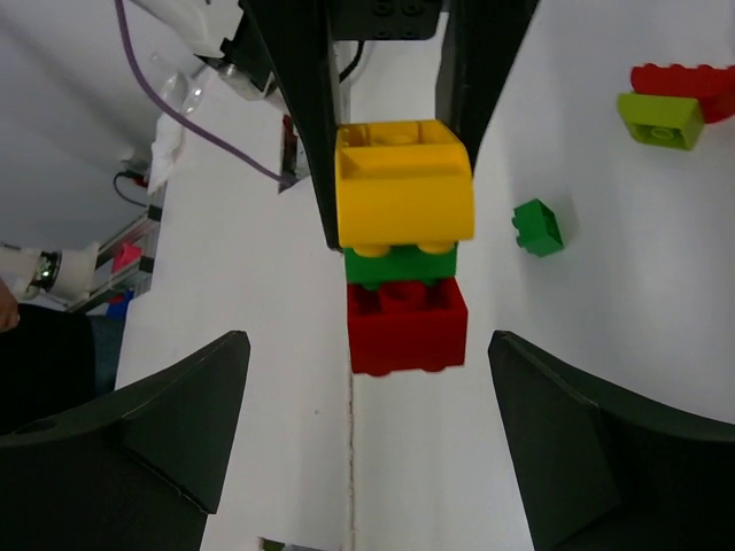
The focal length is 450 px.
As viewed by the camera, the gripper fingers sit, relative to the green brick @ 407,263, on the left.
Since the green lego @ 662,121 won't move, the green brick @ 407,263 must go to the right in the image to meet it.
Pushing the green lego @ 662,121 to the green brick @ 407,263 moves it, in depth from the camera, closer
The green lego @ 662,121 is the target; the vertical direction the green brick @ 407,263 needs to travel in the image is up.
